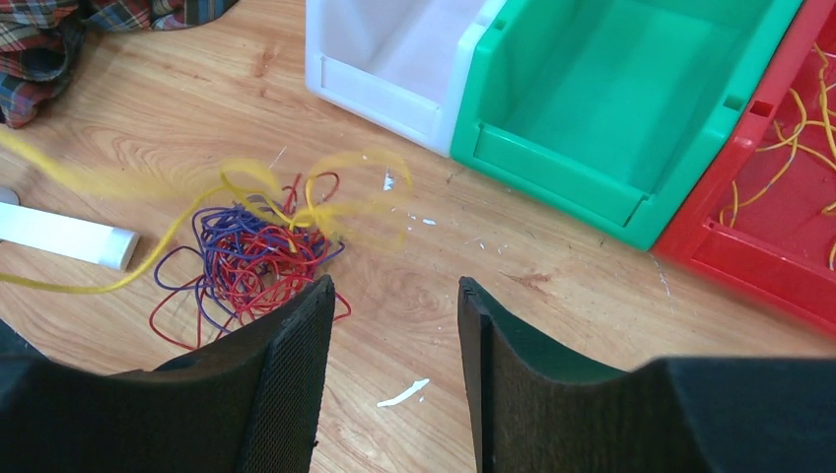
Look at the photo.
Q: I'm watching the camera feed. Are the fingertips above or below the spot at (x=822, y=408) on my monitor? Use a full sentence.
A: The fingertips appear above the spot at (x=822, y=408) in the frame.
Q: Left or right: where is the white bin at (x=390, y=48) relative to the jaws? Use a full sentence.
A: To bring the tool in line with the white bin at (x=390, y=48), nudge it left.
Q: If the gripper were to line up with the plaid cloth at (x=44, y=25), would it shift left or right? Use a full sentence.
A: In this image, the plaid cloth at (x=44, y=25) sits on the gripper's left.
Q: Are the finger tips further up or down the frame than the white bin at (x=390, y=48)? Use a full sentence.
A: The finger tips are further down in the frame.
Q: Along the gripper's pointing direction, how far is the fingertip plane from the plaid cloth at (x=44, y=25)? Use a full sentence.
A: The axial distance from the jaws to the plaid cloth at (x=44, y=25) is 285 millimetres.
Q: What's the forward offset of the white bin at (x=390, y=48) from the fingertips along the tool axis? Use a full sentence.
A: Depth-wise, along the approach, the white bin at (x=390, y=48) lies in front of the fingers by 240 millimetres.
